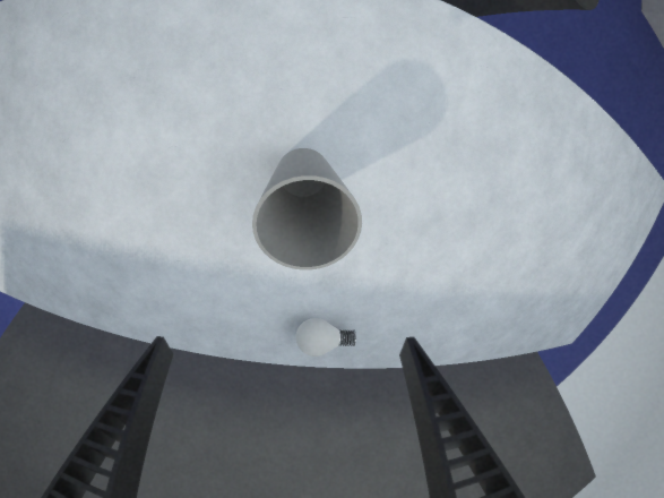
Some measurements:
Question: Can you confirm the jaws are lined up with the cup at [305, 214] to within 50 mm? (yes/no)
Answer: yes

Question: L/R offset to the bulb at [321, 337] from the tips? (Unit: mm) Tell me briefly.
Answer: 36 mm to the right.

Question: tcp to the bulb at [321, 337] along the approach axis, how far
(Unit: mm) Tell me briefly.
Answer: Looks like 169 mm.

